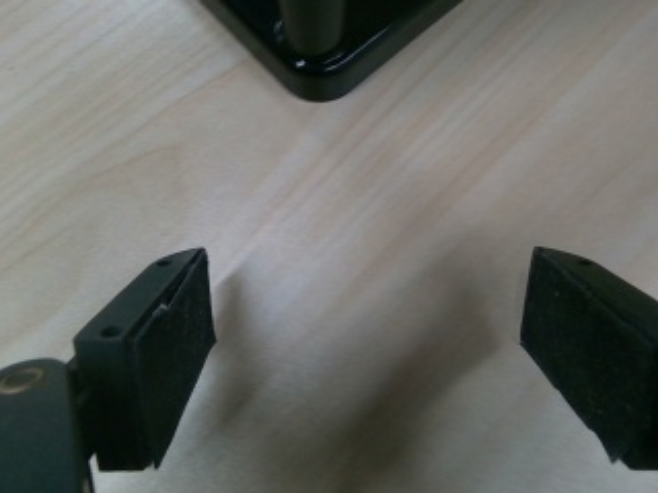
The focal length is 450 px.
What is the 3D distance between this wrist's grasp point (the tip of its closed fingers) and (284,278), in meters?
0.020

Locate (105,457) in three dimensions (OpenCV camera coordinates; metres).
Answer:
(-0.034, 0.032, 0.066)

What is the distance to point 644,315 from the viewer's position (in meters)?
0.067

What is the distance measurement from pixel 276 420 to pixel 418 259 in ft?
0.176

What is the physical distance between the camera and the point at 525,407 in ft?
0.354

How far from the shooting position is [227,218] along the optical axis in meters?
0.118

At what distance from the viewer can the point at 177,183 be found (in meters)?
0.120

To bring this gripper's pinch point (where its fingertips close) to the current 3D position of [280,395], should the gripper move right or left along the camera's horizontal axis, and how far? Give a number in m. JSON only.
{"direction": "left", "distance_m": 0.021}

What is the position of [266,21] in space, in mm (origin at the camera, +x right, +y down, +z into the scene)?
(-17, -60, 118)

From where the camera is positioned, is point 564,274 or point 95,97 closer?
point 564,274

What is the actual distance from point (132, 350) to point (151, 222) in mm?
61

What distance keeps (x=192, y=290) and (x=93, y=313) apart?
0.145ft

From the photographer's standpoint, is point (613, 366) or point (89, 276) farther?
point (89, 276)

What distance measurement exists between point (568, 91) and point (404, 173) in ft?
0.179

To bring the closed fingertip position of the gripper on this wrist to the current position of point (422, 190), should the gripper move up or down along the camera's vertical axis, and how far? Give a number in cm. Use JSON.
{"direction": "up", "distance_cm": 2.3}

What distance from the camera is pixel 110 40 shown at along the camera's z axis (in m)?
0.129

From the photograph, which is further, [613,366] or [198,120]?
[198,120]

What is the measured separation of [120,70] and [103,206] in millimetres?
41

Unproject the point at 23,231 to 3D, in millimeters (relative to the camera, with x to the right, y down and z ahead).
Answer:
(-81, -4, 117)

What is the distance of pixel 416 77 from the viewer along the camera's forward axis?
0.419 feet

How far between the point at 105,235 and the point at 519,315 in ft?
0.358

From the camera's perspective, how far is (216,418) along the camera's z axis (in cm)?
10.8

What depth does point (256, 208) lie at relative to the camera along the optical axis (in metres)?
0.119

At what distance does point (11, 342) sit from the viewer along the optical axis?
0.362 ft

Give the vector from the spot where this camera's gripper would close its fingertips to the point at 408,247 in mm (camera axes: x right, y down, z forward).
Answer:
(12, -7, 4)
